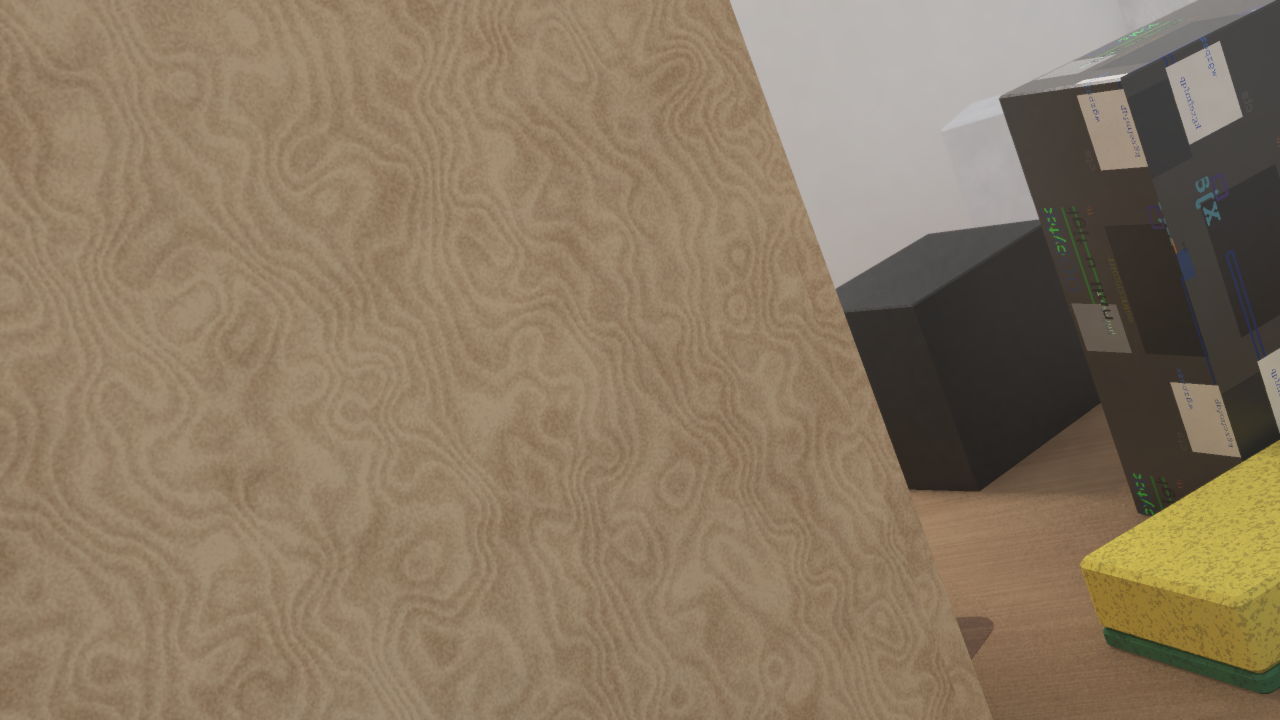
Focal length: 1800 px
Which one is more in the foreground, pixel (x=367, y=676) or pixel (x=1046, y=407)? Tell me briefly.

Pixel (x=367, y=676) is the nearer one.

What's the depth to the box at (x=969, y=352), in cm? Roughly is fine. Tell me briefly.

It's roughly 71 cm from the lens.

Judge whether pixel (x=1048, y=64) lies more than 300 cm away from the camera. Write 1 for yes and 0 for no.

1

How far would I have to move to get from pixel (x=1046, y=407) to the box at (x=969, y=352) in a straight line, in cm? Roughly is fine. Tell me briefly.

Roughly 5 cm in a straight line.

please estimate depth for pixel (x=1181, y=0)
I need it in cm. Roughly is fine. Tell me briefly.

Its depth is about 402 cm.

